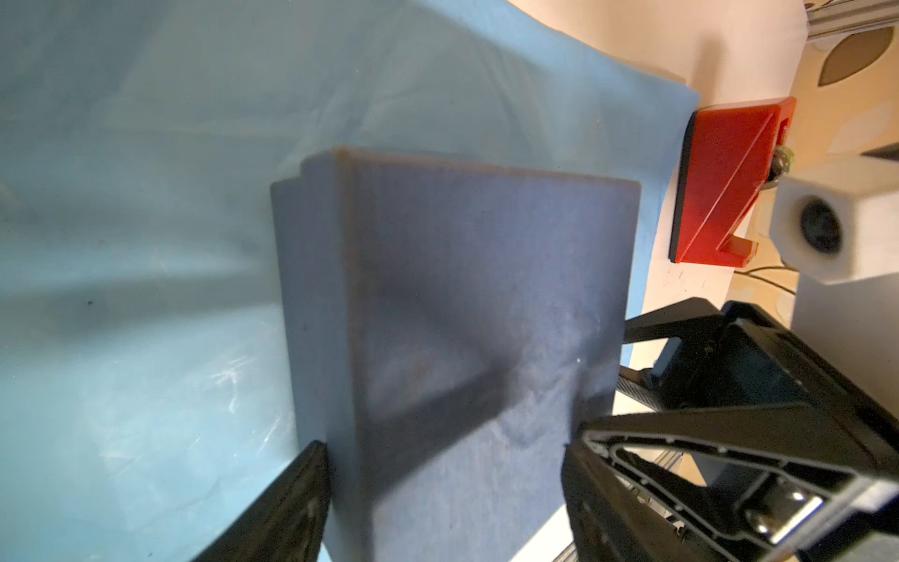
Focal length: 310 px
Give the fingertip-relative position of the box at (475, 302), gripper frame.
[a] right: 8 millimeters, down: 40 millimeters, forward: 19 millimeters
[b] right: 8 millimeters, up: 40 millimeters, forward: 19 millimeters
Answer: b
